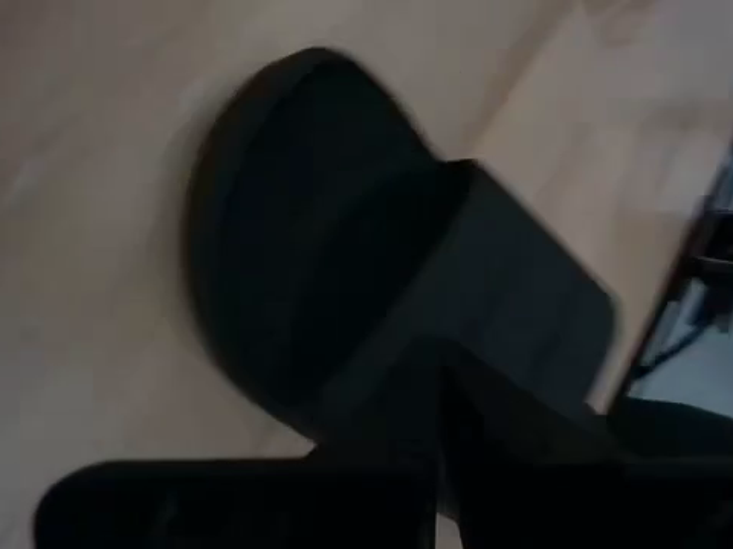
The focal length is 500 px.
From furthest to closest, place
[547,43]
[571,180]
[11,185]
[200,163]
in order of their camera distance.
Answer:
[571,180] → [547,43] → [200,163] → [11,185]

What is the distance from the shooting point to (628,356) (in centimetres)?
30.8

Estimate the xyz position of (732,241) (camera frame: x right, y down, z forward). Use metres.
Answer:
(0.235, -0.021, 0.305)

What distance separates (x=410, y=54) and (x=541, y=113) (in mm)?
81

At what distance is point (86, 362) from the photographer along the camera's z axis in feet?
0.44

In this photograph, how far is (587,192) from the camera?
10.16 inches

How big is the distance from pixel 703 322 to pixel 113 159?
1.102ft

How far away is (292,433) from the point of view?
0.558 feet

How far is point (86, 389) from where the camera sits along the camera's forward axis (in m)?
0.13

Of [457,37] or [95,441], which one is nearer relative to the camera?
[95,441]

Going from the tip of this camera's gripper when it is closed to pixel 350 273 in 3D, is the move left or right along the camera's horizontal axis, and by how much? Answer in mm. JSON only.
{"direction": "left", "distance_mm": 20}

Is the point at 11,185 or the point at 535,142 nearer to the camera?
the point at 11,185

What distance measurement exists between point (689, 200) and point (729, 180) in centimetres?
6.8

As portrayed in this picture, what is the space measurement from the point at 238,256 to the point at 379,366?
51 mm

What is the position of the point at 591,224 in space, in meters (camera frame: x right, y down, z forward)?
(0.124, -0.027, 0.265)

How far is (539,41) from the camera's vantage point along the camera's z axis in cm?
22.0

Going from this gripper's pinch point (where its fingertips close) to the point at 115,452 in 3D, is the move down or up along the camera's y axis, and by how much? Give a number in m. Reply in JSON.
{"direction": "down", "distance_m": 0.029}

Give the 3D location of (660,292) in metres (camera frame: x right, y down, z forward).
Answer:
(0.199, 0.012, 0.325)

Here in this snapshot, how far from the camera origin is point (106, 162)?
5.10 inches

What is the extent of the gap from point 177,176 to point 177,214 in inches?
0.41

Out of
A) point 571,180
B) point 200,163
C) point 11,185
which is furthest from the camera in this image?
point 571,180

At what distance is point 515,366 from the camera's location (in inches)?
7.56

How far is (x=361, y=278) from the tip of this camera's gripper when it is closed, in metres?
0.05

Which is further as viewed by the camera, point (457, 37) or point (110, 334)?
point (457, 37)

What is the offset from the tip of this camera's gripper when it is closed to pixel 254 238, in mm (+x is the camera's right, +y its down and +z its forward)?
(-46, -30, 31)

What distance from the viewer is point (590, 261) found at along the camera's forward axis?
0.27 metres

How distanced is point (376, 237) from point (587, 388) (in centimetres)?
13.7
